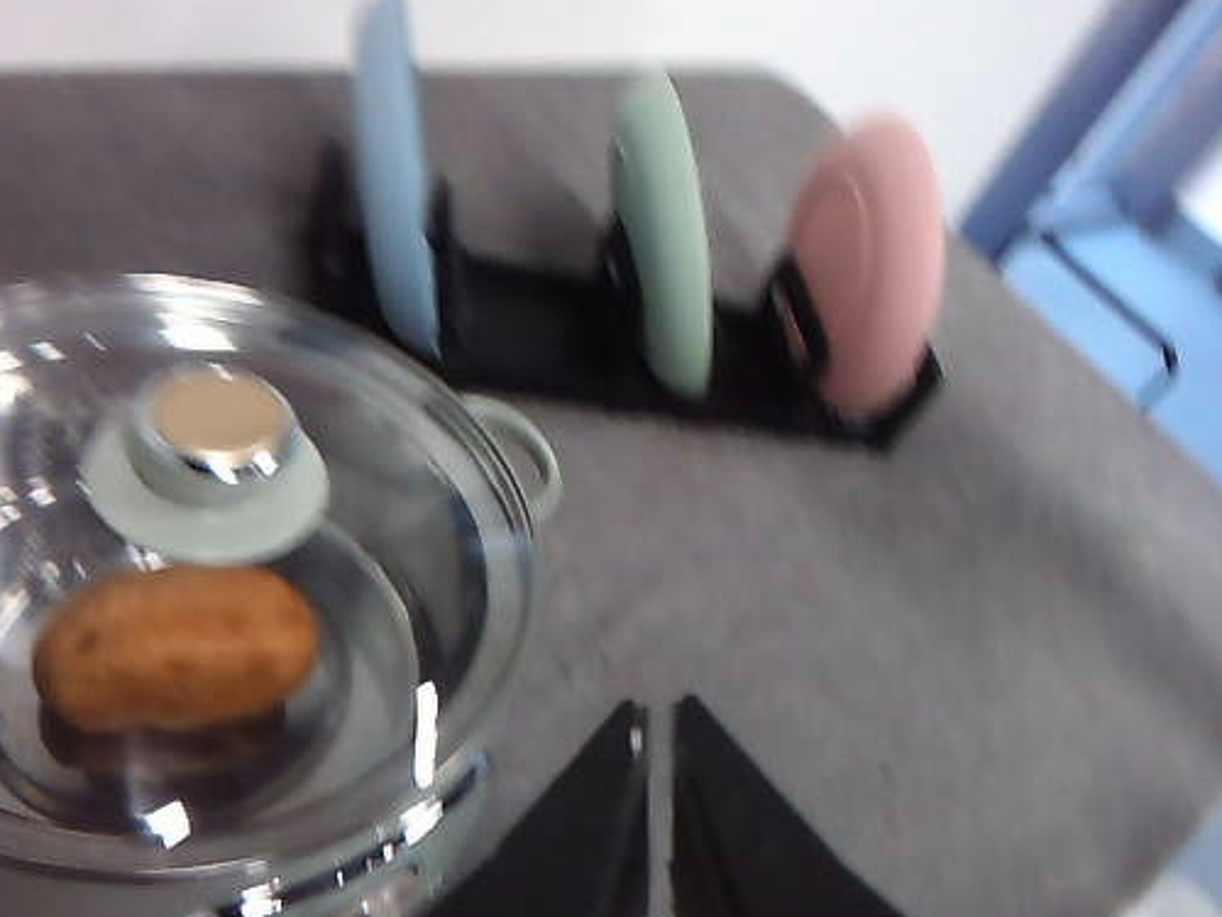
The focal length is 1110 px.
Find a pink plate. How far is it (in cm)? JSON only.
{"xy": [868, 260], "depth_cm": 67.8}
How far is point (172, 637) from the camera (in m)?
0.389
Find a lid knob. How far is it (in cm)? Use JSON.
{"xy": [218, 431], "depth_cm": 33.5}
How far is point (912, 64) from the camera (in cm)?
142.0
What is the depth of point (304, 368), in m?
0.458
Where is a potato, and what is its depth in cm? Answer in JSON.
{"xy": [174, 649], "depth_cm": 38.9}
